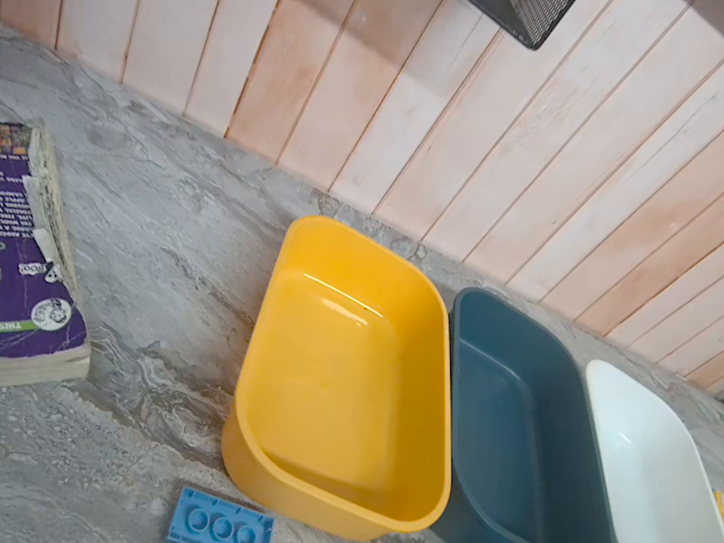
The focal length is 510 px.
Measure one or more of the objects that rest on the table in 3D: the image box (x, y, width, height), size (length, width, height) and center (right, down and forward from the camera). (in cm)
- yellow plastic bin: [223, 217, 228, 324], [24.6, 15.9, 6.5], [-1.3, 7.8, 41.0] cm

